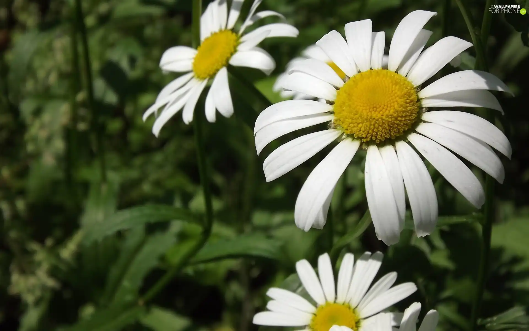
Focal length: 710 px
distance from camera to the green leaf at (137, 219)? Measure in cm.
18.9 cm.
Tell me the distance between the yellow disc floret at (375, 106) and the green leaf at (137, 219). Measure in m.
0.077 m.
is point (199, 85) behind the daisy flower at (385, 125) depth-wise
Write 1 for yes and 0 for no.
1
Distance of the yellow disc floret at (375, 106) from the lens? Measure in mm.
144 mm.
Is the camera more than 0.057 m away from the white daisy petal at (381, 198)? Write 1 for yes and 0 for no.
1
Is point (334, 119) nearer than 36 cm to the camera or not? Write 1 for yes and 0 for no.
1
